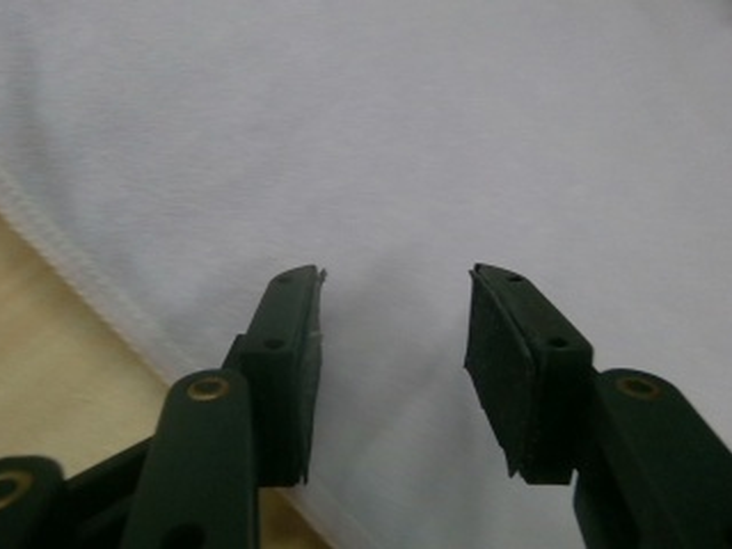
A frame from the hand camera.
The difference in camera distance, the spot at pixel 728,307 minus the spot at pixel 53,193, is 2.0 inches.
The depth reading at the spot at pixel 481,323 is 3.7 inches.
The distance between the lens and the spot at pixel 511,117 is 7.1 inches.
